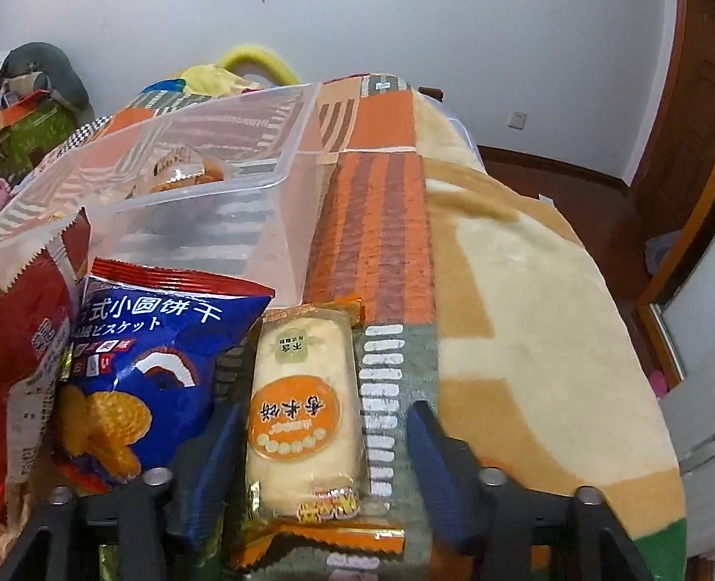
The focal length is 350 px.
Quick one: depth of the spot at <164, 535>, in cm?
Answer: 4.9 centimetres
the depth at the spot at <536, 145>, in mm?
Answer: 1541 millimetres
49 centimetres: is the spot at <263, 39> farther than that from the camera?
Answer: yep
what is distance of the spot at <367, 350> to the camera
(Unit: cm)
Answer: 13.9 centimetres
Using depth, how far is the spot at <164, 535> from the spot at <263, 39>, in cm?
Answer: 161.5 centimetres
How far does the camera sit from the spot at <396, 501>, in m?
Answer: 0.093 metres
